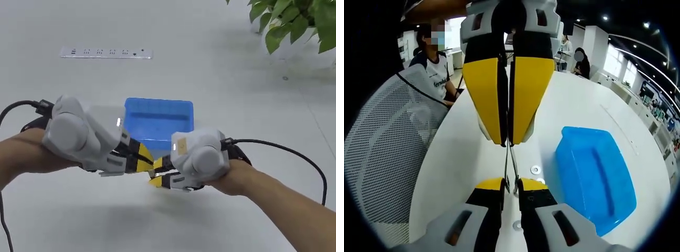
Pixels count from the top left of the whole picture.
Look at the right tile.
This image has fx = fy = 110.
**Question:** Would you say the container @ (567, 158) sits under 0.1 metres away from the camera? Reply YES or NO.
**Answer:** NO

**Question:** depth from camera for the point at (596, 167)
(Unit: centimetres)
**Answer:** 16.1

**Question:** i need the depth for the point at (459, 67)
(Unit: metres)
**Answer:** 3.324

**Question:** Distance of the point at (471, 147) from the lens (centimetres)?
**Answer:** 18.2

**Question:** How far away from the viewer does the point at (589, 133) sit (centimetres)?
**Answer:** 16.5

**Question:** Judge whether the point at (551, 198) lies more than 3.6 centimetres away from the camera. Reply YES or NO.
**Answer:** YES

